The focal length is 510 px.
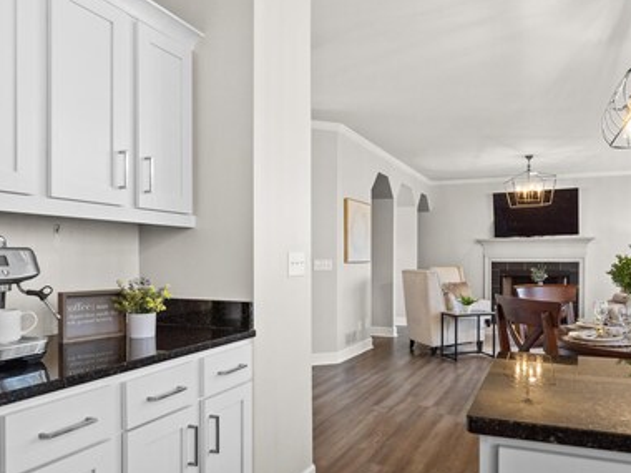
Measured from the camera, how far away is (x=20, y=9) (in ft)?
5.43

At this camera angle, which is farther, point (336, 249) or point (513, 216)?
point (513, 216)

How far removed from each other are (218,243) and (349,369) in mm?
3403

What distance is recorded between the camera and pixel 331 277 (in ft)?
18.4

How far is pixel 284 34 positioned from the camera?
2.41 m

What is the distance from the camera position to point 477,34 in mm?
3298

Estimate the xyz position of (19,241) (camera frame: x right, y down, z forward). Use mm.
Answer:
(-1078, 22, 1952)

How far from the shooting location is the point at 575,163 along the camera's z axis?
749cm

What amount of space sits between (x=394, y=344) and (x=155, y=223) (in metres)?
5.06

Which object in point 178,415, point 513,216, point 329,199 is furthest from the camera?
point 513,216

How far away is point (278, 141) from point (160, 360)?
1121mm

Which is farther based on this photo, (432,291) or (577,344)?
(432,291)

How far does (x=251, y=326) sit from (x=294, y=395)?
524 millimetres

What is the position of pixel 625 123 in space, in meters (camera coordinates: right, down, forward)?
(1.73, -0.63, 2.71)

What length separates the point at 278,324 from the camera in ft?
7.56

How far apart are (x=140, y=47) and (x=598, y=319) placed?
2541mm

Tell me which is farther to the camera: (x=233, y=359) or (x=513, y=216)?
(x=513, y=216)

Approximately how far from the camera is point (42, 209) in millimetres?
1713

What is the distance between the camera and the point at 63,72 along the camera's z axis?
1.78 meters

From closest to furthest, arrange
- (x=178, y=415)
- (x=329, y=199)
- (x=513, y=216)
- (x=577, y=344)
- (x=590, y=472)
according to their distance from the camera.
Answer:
(x=590, y=472) → (x=178, y=415) → (x=577, y=344) → (x=329, y=199) → (x=513, y=216)

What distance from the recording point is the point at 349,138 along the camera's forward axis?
5923mm

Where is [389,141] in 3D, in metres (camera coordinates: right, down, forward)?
(0.96, -1.20, 6.41)

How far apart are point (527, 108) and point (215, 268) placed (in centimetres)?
392
